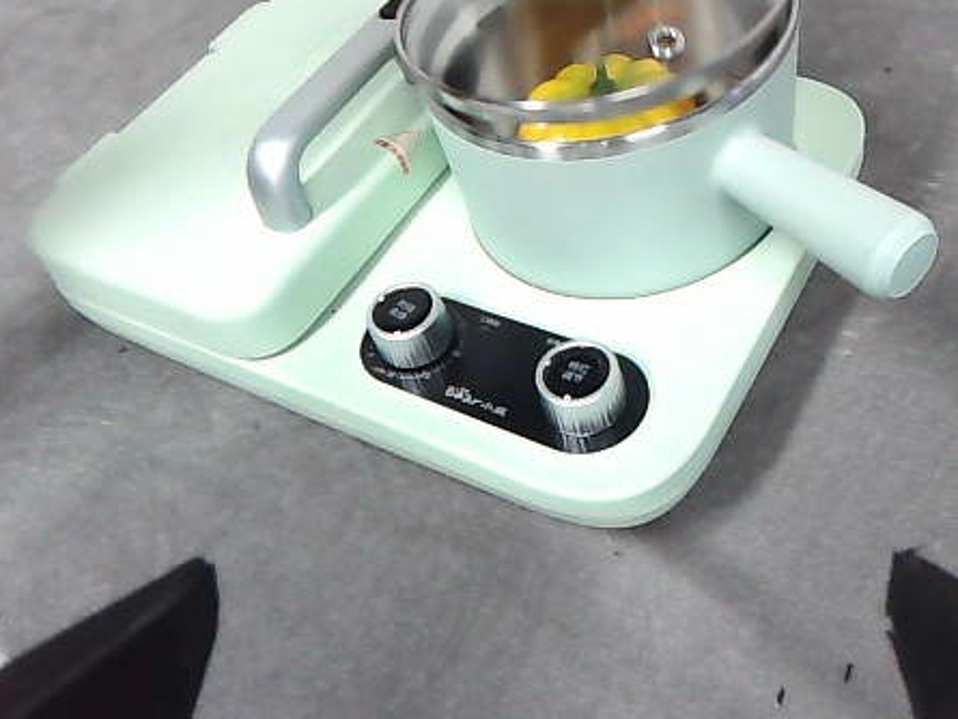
end effector tip to the pumpkin near x=571, y=82 distance (cm): 29.3
